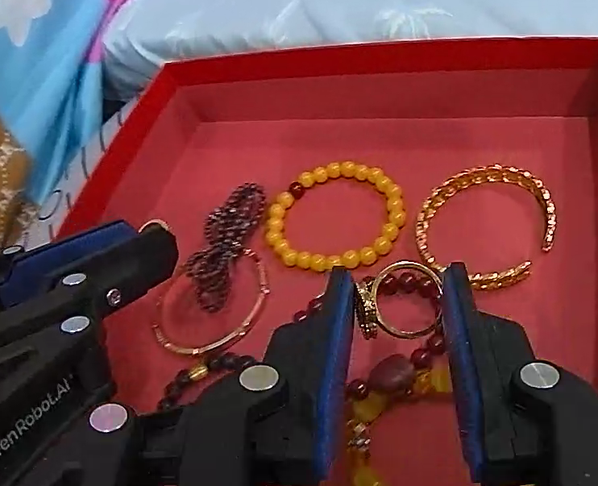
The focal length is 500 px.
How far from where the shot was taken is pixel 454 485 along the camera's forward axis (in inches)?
5.85

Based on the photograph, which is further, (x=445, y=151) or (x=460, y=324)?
(x=445, y=151)

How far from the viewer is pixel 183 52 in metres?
0.321

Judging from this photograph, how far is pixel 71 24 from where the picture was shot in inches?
13.63

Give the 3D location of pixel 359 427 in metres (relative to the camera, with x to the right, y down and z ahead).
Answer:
(0.019, 0.066, 0.169)

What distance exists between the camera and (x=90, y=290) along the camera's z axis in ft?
0.406

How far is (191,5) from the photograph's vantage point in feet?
1.093

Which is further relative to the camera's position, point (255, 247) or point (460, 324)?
point (255, 247)

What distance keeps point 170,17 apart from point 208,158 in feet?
0.447

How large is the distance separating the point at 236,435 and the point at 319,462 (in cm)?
1.3

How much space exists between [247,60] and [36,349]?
195 millimetres

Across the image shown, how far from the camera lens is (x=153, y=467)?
7.6cm

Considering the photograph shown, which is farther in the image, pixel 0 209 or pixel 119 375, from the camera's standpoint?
pixel 0 209

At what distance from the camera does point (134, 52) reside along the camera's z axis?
350mm

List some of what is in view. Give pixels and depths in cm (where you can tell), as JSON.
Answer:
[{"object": "gold ring", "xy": [404, 304]}, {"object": "red tray", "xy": [396, 68], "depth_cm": 21.8}, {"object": "gold cuff", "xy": [485, 226], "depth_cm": 19.5}, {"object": "yellow bead bracelet", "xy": [335, 214]}]

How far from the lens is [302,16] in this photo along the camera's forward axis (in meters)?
0.268

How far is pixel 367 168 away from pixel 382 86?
4.1cm

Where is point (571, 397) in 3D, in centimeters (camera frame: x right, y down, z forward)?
(4.0, 2.6, 6.7)
